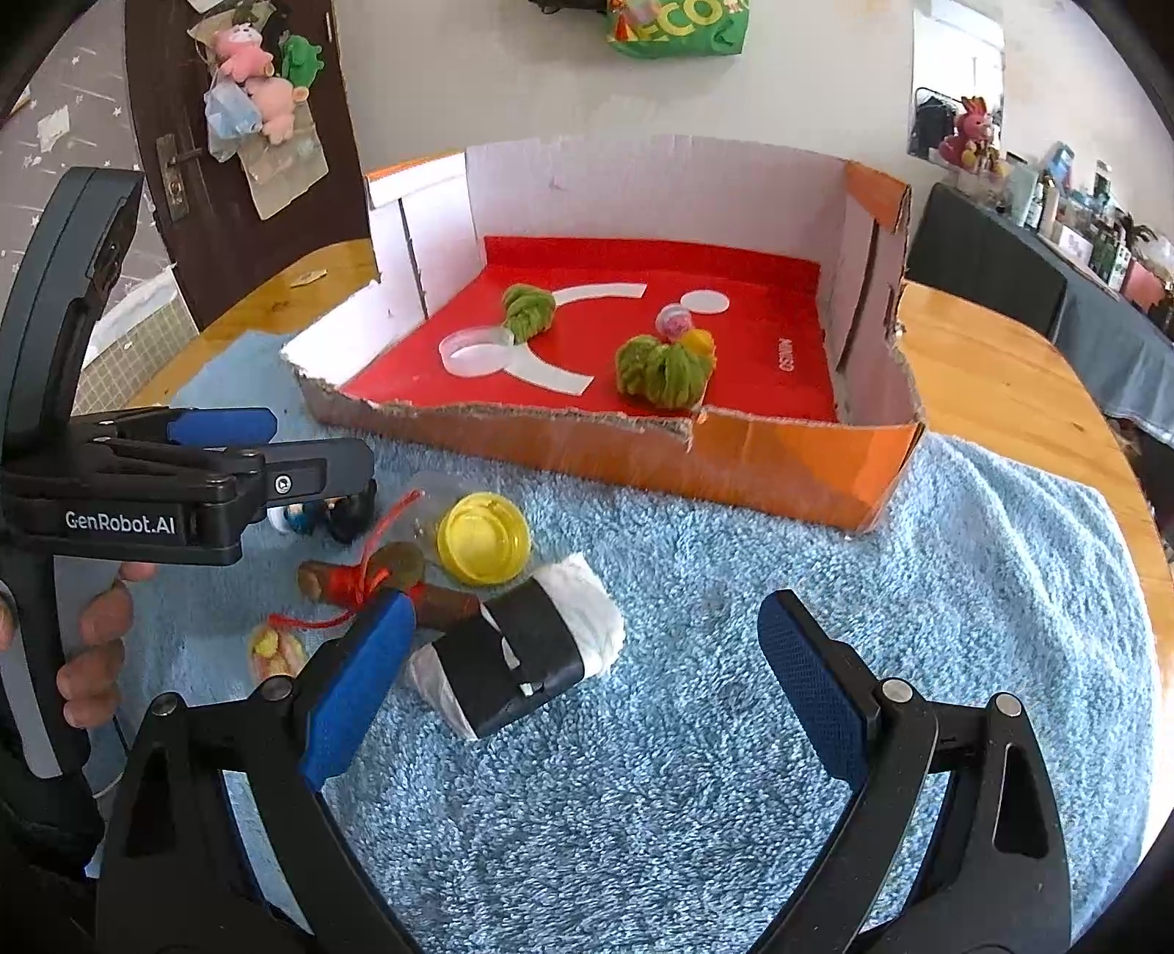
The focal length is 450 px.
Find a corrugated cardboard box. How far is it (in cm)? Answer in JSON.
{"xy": [797, 207], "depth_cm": 23.7}
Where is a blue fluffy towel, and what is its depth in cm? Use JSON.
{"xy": [662, 806], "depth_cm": 9.6}
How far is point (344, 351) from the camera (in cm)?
23.2
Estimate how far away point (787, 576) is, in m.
0.142
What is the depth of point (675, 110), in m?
0.911
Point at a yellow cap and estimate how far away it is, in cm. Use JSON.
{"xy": [483, 538], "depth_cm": 15.0}
